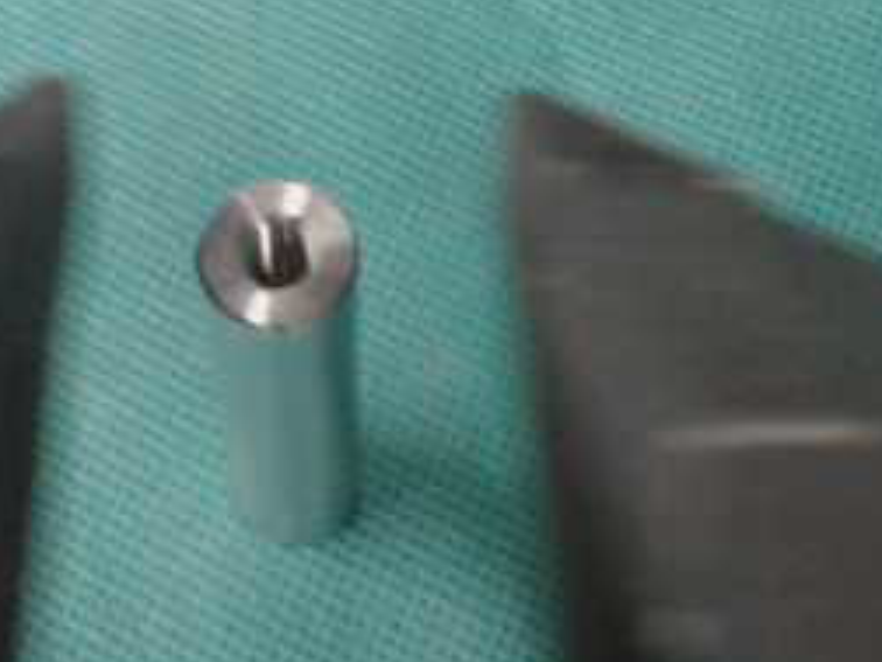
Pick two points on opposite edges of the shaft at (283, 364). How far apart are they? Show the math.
Real span ≈ 1.0 cm
Opposite edges: (218, 364), (355, 364)
Span in the image = 355 − 218 = 137 px
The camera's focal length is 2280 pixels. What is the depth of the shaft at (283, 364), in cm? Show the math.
Depth = focal length × real span / span in the image = 2280 × 1.0 / 137 = 16.6 cm
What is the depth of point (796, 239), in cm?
11.9
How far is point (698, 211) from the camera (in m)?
0.12
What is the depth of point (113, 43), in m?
0.23
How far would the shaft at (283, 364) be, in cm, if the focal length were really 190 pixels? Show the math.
Depth = focal length × real span / span in the image = 190 × 1.0 / 137 = 1.4 cm
